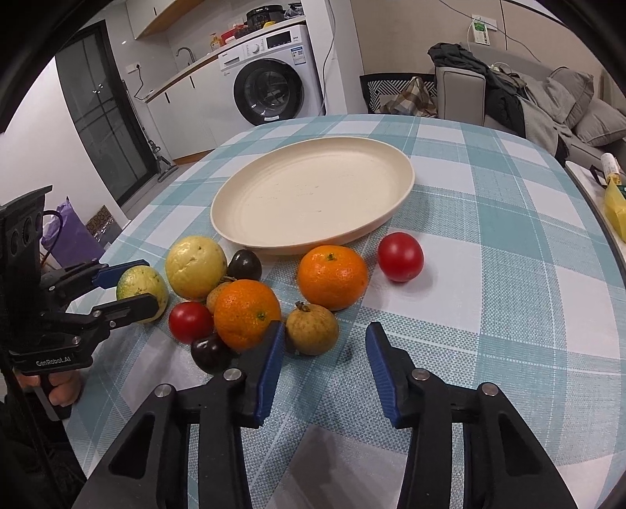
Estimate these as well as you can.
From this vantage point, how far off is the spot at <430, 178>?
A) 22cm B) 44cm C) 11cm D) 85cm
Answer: A
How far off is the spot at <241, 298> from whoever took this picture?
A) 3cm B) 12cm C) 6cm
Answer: B
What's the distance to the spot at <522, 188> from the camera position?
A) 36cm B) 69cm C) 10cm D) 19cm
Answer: D
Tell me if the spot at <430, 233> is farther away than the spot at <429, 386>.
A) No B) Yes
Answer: B
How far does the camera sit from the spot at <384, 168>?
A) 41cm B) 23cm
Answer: B
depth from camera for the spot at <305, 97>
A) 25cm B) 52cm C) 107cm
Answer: C
